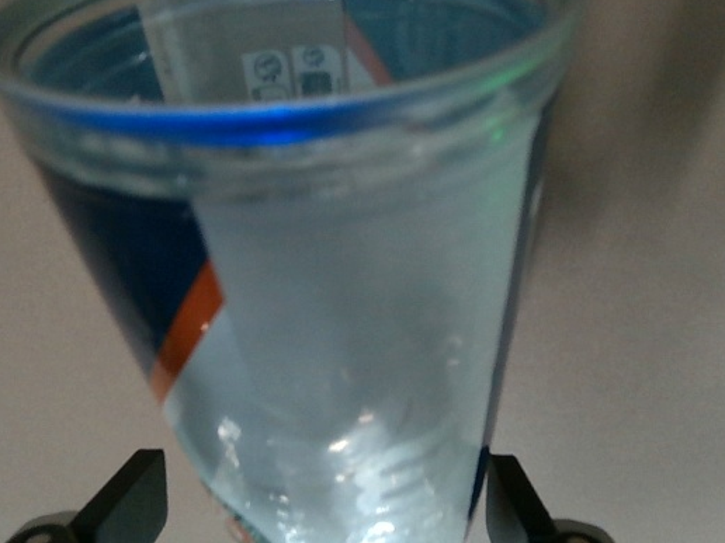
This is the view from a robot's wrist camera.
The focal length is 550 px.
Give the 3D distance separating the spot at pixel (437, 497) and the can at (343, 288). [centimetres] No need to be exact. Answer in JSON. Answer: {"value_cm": 6}
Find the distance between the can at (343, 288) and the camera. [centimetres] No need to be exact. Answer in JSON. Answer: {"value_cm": 9}
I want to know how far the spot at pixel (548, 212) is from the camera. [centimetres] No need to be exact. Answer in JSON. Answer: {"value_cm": 14}
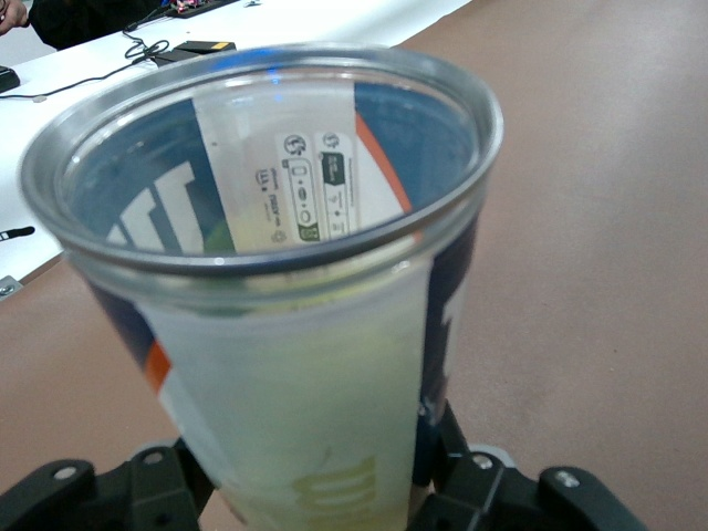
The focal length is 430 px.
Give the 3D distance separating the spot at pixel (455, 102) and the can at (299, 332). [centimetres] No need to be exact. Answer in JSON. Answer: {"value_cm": 7}
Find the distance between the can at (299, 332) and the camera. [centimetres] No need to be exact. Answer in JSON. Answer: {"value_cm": 7}
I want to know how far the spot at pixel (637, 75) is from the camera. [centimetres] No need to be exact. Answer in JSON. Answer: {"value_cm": 57}
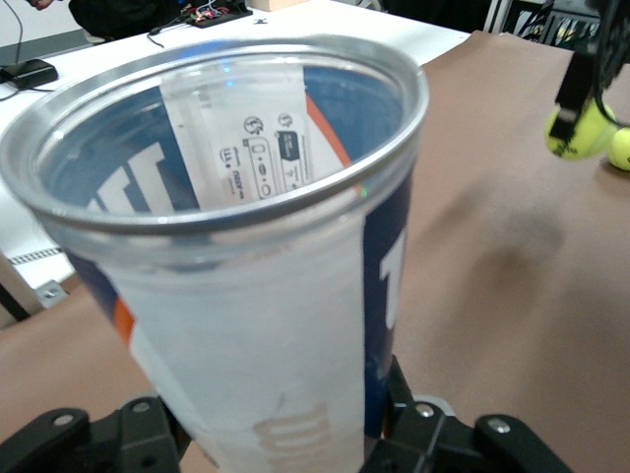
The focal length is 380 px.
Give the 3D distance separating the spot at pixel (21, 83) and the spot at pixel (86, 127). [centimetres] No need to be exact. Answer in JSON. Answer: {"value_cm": 88}
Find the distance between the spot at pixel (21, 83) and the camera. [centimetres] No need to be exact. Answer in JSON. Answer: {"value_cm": 76}
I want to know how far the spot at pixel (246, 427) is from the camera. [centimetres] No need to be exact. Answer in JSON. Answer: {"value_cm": 10}
